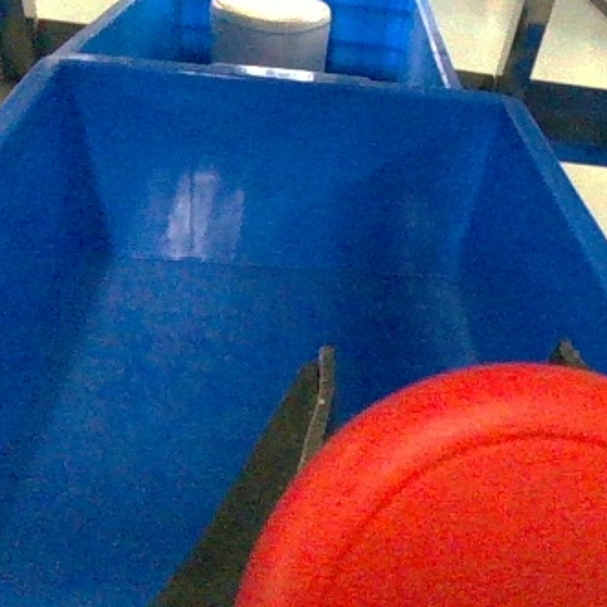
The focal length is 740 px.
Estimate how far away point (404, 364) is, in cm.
55.2
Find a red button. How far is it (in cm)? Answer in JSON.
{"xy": [538, 514], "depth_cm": 7.3}
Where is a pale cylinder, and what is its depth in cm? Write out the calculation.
Position in the image: (272, 26)
Edge pixels: (211, 23), (328, 33)
Size in the image = sqrt((328 - 211)**2 + (33 - 23)**2) = 117 px
Actual size ~ 13.4 cm
Distance from the camera = focal length * actual size / size in the image = 740 * 13.4 / 117 = 84.8 cm
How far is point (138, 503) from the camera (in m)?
0.427
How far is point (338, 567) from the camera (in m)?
0.067
